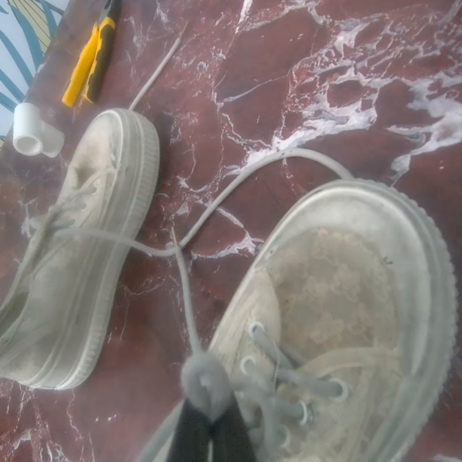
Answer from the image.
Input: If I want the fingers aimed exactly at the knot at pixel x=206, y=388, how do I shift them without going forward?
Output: Move 0.1 cm left and 1.0 cm up to align with the knot at pixel x=206, y=388.
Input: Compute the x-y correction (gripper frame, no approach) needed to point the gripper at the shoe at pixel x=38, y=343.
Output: The in-plane displacement from the gripper axis to the shoe at pixel x=38, y=343 amounts to 13.2 cm left and 8.9 cm down.
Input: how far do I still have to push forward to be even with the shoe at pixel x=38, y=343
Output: Estimated 10.8 cm.
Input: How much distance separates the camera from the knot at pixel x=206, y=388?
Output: 8.8 cm from the camera.
